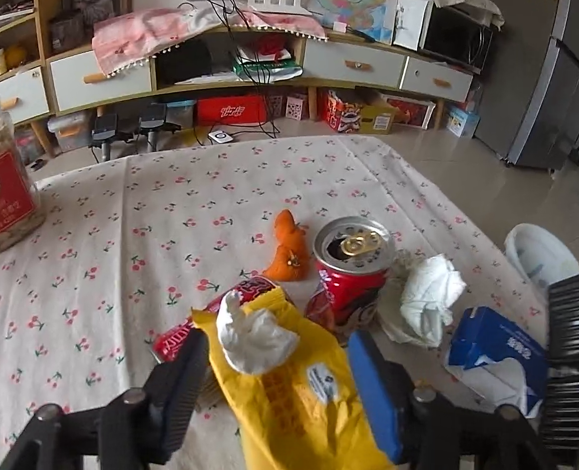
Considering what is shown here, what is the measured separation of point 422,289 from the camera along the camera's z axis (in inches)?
7.27

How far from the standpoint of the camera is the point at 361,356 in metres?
0.10

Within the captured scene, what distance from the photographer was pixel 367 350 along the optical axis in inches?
3.79

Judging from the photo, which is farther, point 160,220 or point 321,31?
point 321,31

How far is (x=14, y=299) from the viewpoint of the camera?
187mm

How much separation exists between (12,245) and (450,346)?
43.2 cm

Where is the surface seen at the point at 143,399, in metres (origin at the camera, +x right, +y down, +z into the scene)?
(-0.038, 0.042, 0.066)

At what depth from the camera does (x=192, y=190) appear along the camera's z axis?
0.32 meters

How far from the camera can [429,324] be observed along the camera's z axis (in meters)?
0.20

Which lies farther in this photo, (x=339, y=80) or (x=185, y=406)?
(x=339, y=80)

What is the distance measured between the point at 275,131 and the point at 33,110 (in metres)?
0.94

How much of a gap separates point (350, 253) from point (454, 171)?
3.973 feet

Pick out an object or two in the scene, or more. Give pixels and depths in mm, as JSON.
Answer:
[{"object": "upright can", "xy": [353, 270], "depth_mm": 160}, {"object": "yellow bag", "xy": [311, 405], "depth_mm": 132}]

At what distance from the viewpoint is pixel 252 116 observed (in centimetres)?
116.8

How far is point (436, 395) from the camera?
7.0cm

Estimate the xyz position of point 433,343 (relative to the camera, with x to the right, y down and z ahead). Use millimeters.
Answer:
(104, 75, 193)

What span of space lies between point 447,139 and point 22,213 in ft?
5.52

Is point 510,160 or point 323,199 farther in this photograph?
point 510,160
